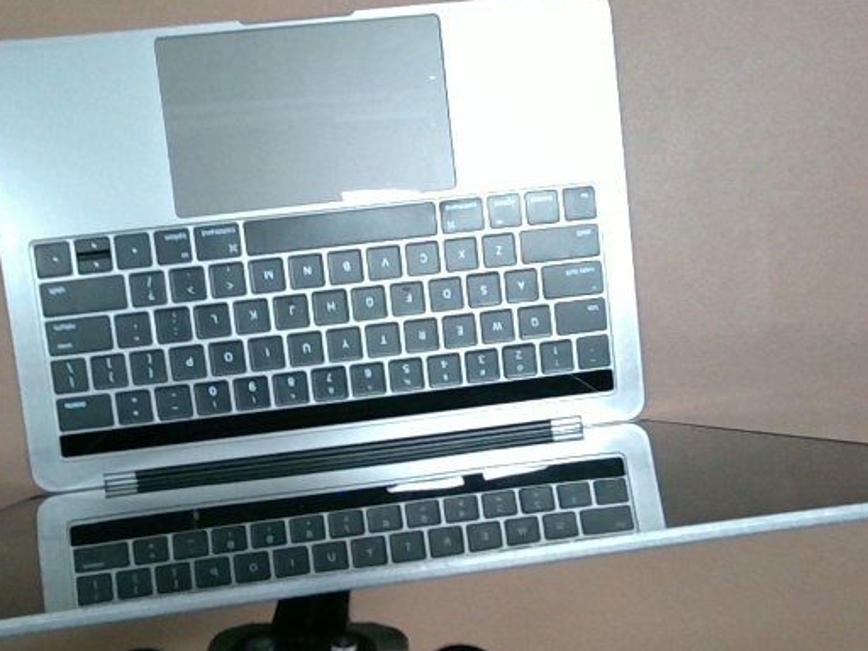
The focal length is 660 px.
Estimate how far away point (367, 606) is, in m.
0.332
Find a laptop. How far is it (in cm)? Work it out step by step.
Position in the image: (319, 275)
Opposite edges: (13, 333), (632, 269)
Apparent size = √((632 − 13)² + (333 − 269)²) = 622 px
Actual size ≈ 30.1 cm
Depth = focal length × actual size ÷ apparent size = 660 × 30.1 ÷ 622 = 31.9 cm
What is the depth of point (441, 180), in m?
0.316
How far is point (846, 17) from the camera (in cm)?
32.8
